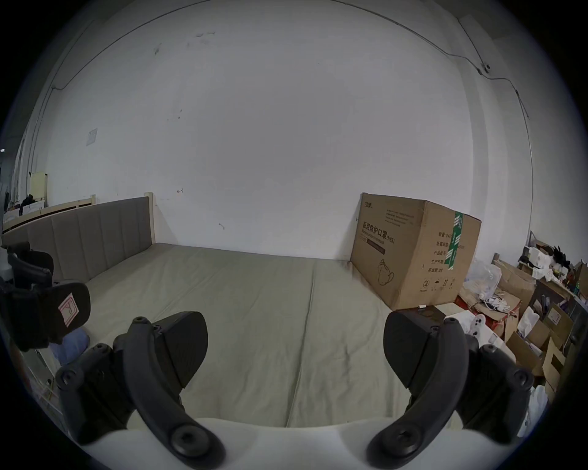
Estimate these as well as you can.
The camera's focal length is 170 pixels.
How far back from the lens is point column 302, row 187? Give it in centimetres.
109.0 cm
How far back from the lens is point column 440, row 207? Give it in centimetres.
54.9 cm
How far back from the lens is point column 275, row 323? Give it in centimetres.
54.3 cm
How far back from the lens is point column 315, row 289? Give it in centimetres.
79.8 cm
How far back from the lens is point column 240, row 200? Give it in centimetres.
108.1 cm
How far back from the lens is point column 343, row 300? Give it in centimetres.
72.7 cm
